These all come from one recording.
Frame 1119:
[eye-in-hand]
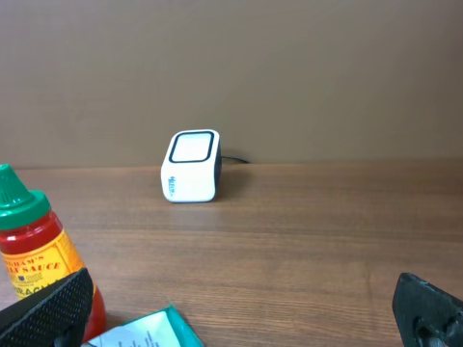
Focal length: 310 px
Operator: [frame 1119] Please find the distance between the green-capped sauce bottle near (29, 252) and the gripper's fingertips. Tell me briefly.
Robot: Looks like 8.4 inches.
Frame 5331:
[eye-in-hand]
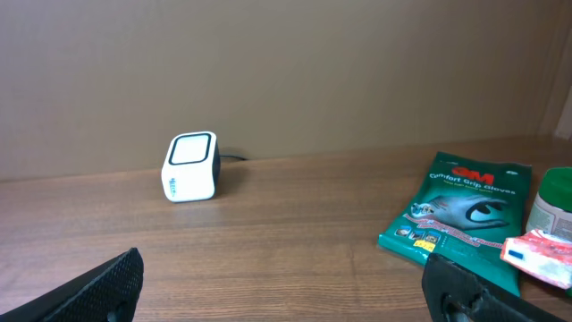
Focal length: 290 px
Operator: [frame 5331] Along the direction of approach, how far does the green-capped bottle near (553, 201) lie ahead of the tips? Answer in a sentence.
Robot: It's 7.7 inches.
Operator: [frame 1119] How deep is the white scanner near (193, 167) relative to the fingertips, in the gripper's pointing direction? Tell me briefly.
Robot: 15.4 inches along the approach axis.
